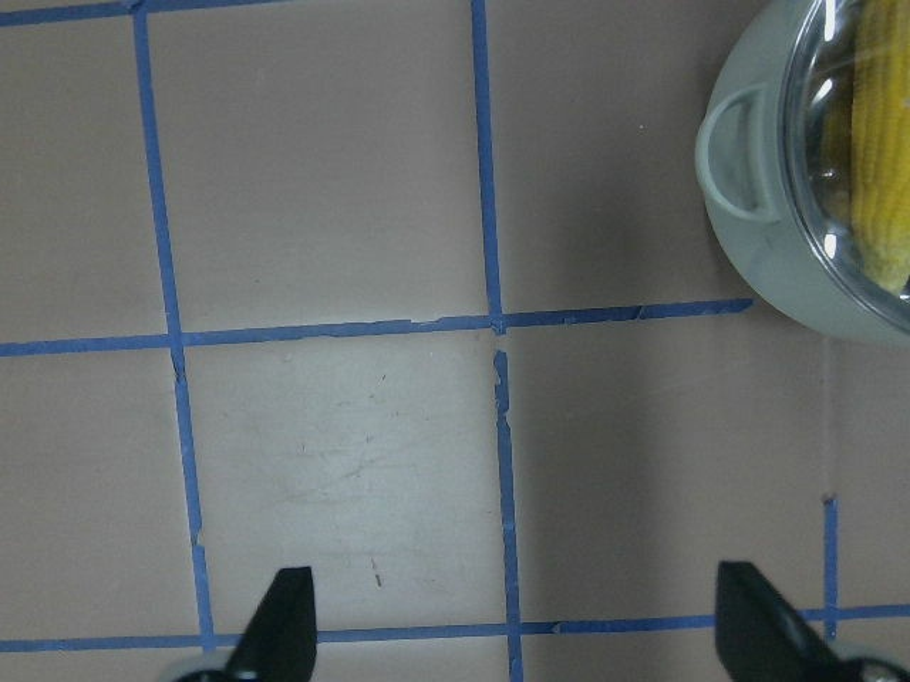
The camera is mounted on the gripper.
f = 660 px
Q: how far should the hand go to the side and up or down to be in front of the corn @ <879, 192>
Answer in a sentence.
A: Move 229 mm right and 119 mm up.
Q: how much further does the gripper need to advance to be level with the corn @ <879, 192>
Tell me briefly.
A: Something like 237 mm.
